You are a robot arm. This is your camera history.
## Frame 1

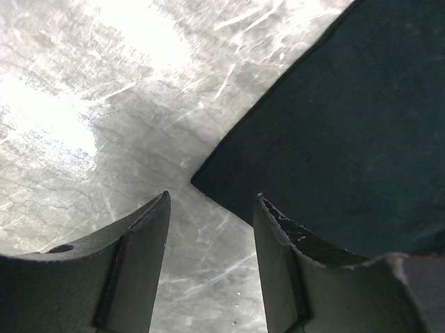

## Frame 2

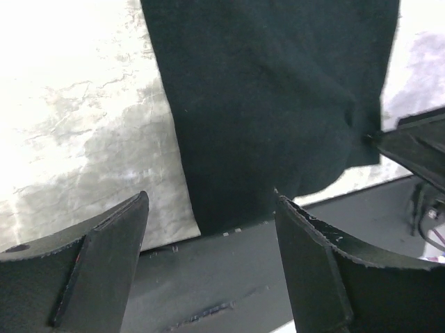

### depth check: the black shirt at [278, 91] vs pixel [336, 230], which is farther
The black shirt at [278, 91].

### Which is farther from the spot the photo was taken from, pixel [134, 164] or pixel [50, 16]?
Pixel [134, 164].

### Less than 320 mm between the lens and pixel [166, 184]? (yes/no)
Yes.

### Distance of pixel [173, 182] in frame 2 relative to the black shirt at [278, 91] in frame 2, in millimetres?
~101 mm.

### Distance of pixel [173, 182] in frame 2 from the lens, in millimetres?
~180 mm.

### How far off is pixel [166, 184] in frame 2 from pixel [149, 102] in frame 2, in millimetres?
~53 mm.

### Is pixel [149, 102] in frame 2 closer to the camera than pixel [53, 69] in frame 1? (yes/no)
No.

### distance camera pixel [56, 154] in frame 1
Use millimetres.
~132 mm.

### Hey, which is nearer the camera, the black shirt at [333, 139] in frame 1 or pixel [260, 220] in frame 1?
Pixel [260, 220] in frame 1.

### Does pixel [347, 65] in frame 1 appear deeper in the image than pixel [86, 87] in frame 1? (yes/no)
Yes.

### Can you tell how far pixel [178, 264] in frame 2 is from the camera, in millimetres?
~194 mm.

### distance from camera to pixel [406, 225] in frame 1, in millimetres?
~210 mm.

